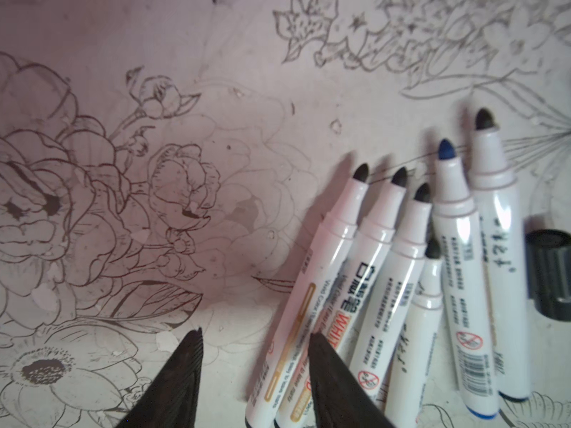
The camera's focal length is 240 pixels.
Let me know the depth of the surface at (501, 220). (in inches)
3.9 in
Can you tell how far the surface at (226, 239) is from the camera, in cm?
9.7 cm
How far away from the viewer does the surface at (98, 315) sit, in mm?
101 mm
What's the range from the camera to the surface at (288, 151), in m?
0.090 m
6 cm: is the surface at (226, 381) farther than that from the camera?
yep
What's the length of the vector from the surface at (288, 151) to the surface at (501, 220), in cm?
8.1 cm
